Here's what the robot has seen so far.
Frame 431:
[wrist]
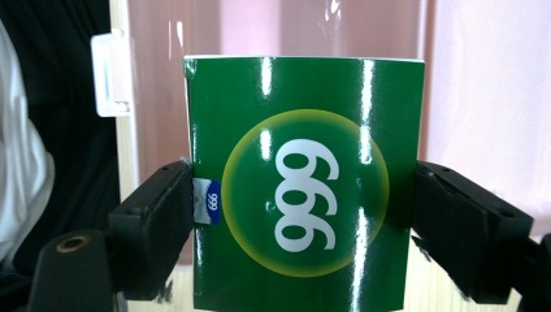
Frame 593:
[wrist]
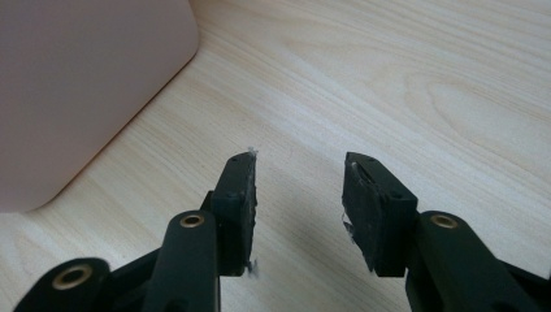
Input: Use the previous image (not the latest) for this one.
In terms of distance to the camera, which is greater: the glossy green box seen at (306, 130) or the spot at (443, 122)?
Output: the spot at (443, 122)
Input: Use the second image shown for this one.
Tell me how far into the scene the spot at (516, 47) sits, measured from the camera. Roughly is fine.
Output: about 6 in
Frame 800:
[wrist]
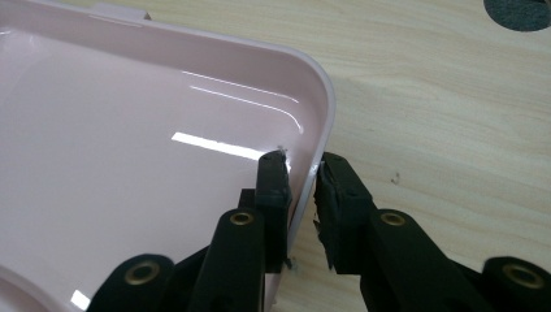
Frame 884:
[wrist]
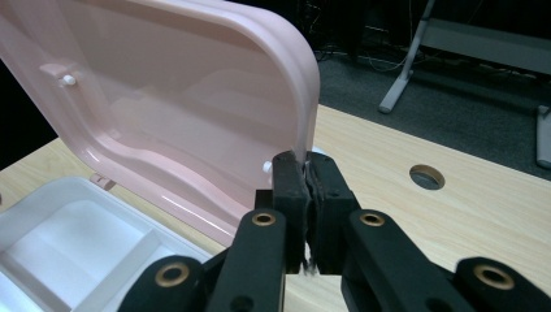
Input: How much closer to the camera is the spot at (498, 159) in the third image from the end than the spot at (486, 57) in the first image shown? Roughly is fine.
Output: 4 in
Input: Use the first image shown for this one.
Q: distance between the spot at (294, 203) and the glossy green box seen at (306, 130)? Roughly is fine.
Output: about 1 in
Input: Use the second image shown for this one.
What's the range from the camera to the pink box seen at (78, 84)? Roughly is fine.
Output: about 5 in
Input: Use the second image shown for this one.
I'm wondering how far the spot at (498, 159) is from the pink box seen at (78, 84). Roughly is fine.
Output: about 8 in
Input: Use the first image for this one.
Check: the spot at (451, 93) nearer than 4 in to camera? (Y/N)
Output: N
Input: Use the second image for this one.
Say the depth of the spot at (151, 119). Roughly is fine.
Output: about 6 in
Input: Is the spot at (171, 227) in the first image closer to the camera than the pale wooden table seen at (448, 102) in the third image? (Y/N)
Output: Y
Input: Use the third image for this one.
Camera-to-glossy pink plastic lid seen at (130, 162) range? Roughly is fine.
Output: about 7 in
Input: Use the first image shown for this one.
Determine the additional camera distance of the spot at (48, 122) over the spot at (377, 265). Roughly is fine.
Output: about 7 in
